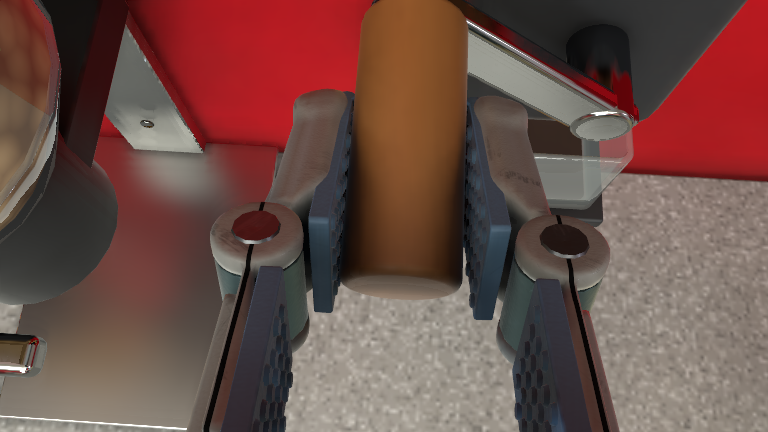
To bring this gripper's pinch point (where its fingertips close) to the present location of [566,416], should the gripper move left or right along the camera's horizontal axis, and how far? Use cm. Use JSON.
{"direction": "right", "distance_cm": 1.8}

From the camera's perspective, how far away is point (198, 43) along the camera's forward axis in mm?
403

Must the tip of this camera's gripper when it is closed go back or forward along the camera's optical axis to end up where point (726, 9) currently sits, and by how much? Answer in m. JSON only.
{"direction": "forward", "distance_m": 0.041}

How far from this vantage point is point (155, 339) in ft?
1.58

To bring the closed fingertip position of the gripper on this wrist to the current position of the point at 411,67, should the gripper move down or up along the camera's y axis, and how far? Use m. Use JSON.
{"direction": "up", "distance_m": 0.021}

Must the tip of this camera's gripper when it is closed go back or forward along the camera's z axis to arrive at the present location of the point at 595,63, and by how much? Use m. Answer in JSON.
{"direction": "forward", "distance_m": 0.044}

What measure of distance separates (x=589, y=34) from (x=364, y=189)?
101 mm

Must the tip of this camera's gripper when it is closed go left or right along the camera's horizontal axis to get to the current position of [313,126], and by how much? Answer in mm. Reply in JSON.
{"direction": "left", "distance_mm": 19}

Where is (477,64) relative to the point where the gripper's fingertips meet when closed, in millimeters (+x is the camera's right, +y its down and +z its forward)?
(18, -29, 21)

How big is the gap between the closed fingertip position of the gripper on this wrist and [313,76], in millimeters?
312

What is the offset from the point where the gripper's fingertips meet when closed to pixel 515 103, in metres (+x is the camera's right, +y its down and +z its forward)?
(0.023, -0.016, 0.001)

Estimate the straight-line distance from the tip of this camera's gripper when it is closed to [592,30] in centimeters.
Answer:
8.6

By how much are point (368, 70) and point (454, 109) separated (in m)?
0.02

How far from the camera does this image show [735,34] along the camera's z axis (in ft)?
1.18

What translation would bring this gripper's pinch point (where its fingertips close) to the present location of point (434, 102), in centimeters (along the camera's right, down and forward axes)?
(0.5, -1.4, -1.2)

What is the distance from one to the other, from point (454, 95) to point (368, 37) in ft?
0.07

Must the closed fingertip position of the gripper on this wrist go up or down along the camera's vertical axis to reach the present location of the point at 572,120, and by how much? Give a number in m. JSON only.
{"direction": "up", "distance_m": 0.019}

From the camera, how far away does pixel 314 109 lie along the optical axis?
0.13 m

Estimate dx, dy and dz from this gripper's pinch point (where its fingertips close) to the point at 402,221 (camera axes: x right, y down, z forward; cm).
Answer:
(-0.2, 0.9, -2.1)

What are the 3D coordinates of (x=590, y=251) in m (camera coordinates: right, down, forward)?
(0.033, 0.006, 0.101)
